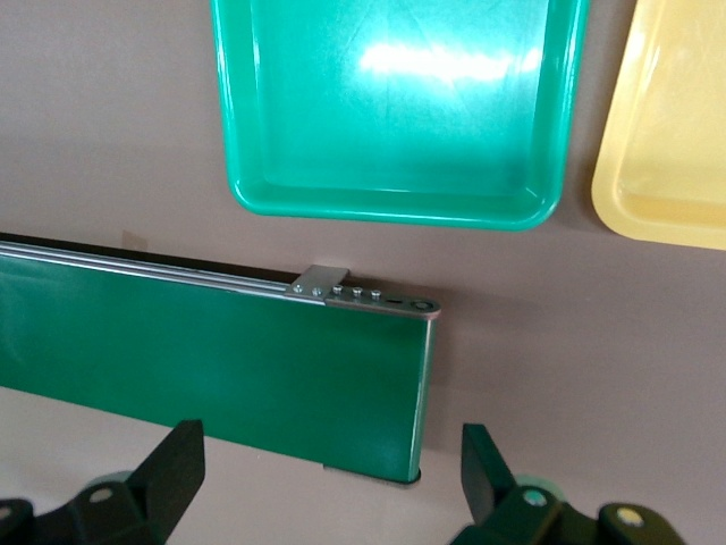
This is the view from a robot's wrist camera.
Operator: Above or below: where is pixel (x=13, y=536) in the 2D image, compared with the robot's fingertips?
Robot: Below.
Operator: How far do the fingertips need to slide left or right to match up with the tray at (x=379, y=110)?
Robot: Right: 2.3 centimetres.
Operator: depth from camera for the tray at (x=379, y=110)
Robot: Approximately 32.8 centimetres.
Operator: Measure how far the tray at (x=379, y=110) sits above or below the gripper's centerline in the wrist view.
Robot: Up: 16.2 centimetres.
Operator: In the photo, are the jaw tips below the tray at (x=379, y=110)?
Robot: Yes.
